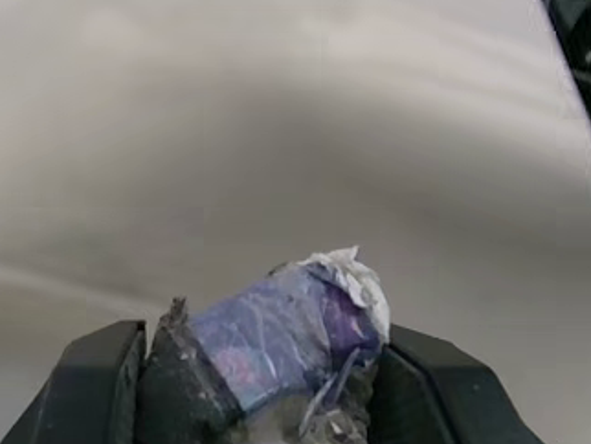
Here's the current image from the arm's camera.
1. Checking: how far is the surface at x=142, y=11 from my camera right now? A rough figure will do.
10 inches
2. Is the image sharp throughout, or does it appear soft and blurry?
Soft and blurry
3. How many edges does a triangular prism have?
A triangular prism has nine edges.
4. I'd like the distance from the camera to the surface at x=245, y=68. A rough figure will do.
10 inches
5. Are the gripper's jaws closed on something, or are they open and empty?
Closed on something
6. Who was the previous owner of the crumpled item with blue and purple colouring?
The photo does not show who previously owned the item, so I cannot tell.
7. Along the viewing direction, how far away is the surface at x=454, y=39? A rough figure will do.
12 inches
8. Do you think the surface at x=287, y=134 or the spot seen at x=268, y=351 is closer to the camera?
the spot seen at x=268, y=351
